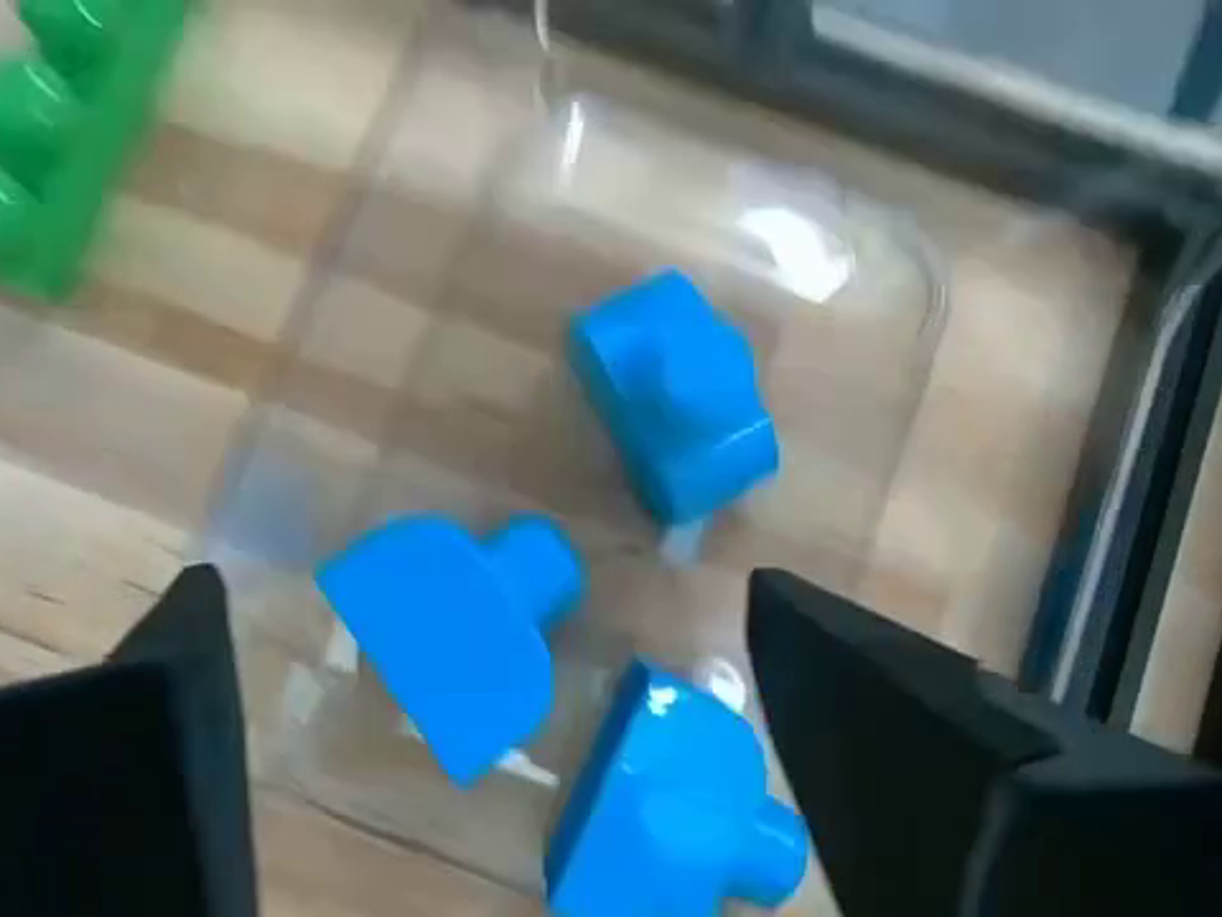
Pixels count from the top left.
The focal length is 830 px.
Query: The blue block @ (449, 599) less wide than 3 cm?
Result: No
